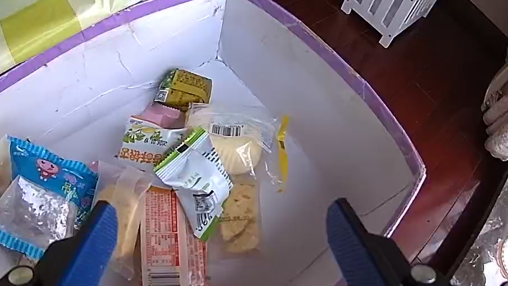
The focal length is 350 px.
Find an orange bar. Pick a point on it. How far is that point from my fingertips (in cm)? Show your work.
Where the fingertips would meet: at (225, 213), depth ≈ 12.9 cm
Orange bar: at (170, 254), depth ≈ 24.3 cm
Ahead = object depth − fingertip depth = 24.3 − 12.9 = 11.4 cm
Right of the fingertips ≈ -4.0 cm
Down from the fingertips ≈ 6.5 cm
Total distance = √(ahead² + right² + down²) = √(11.4² + (-4.0)² + 6.5²) = 13.7 cm
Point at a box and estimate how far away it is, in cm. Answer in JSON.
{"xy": [336, 84], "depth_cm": 27.5}
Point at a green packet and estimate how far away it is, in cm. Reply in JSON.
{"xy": [187, 88], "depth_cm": 34.5}
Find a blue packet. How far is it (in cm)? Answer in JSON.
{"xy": [44, 187], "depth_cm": 21.9}
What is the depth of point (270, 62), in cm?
33.0
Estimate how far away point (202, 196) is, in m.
0.249
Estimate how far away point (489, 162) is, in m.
0.909
